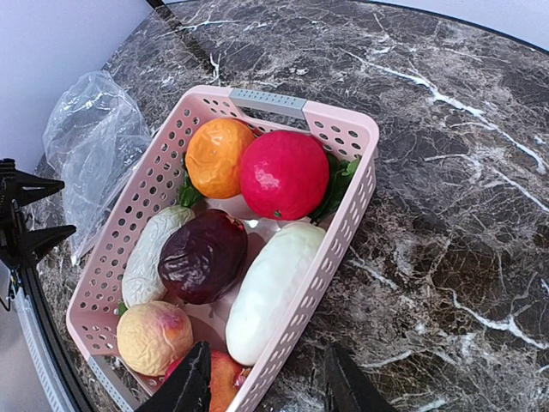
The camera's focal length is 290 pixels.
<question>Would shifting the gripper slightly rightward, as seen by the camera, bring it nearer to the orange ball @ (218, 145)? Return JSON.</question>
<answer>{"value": "no"}</answer>
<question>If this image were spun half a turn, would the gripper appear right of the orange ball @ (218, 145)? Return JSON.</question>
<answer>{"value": "no"}</answer>
